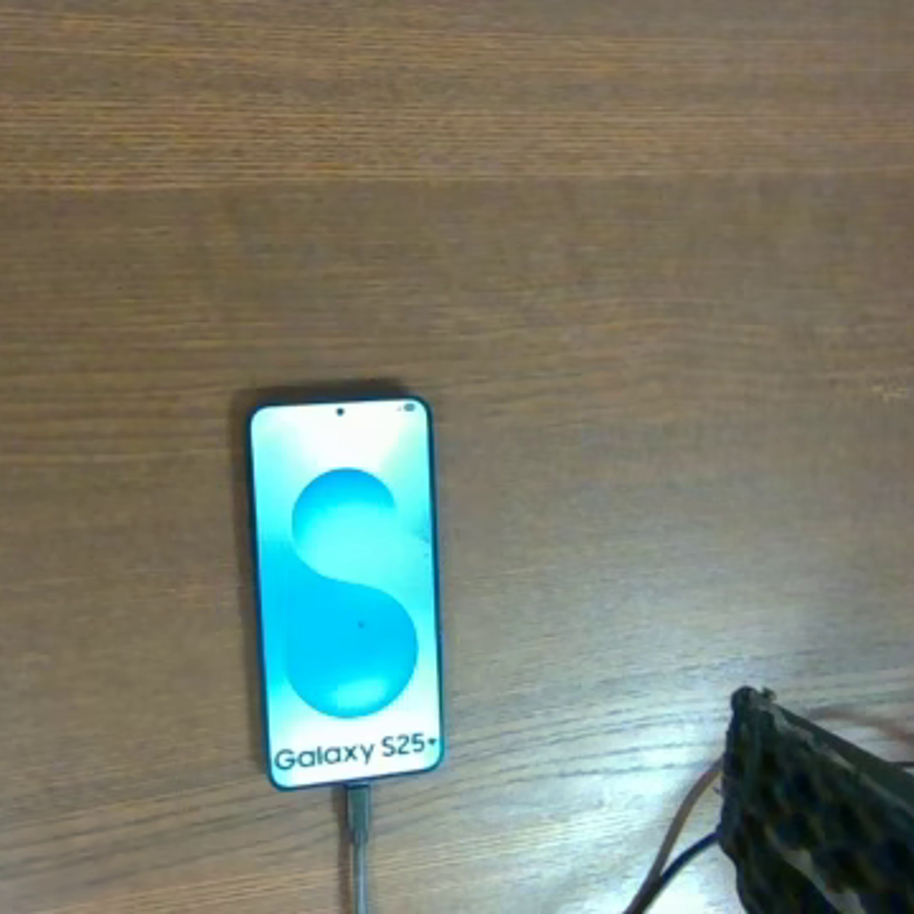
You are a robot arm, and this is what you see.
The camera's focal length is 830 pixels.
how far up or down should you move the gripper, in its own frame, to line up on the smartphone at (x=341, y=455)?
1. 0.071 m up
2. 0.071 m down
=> 2
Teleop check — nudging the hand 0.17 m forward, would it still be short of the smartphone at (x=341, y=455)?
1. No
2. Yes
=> 2
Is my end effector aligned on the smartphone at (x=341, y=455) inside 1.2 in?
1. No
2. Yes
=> 1
